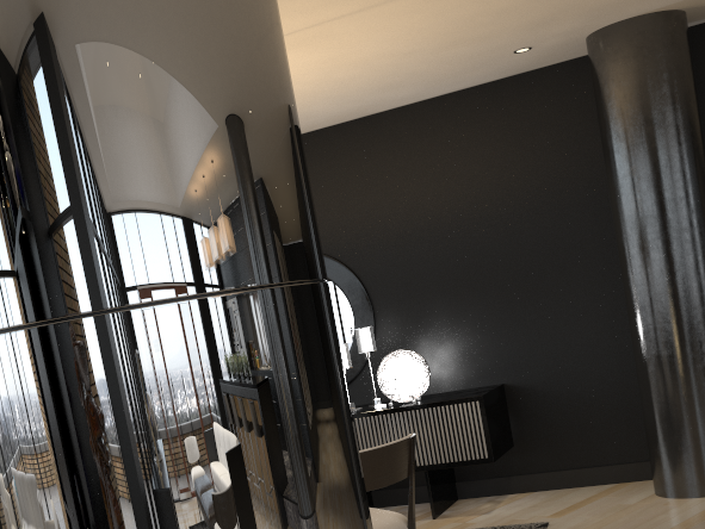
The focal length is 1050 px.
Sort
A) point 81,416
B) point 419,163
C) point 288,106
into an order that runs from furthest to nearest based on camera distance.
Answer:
1. point 419,163
2. point 288,106
3. point 81,416

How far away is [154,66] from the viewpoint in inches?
68.3

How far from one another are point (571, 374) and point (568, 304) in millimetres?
463

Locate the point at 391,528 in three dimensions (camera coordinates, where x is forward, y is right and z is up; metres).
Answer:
(4.85, 0.19, -1.23)

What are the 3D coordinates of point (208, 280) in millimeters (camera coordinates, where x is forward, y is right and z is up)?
(1737, -237, -26)

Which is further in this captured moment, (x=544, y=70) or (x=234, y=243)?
(x=544, y=70)

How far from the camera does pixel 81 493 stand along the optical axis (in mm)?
1595

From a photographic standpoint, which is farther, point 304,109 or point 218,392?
point 304,109

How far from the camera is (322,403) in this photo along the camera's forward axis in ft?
6.36

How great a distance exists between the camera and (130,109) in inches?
66.8

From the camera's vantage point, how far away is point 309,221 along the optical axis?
2065 mm

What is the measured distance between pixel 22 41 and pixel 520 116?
228 inches

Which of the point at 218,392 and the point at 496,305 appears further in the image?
the point at 496,305

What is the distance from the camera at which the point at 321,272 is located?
2.09 metres

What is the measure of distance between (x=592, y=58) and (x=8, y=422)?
5.41 metres

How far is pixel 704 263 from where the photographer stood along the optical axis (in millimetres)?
6207

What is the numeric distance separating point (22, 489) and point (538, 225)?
582cm

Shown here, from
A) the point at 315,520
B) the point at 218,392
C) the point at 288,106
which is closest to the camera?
the point at 218,392

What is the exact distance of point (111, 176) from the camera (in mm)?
1662

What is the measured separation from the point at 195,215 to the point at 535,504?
543cm

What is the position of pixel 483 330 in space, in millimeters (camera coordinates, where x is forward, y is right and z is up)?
(7268, 890, -455)

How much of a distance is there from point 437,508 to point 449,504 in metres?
0.27

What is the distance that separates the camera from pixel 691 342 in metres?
6.16
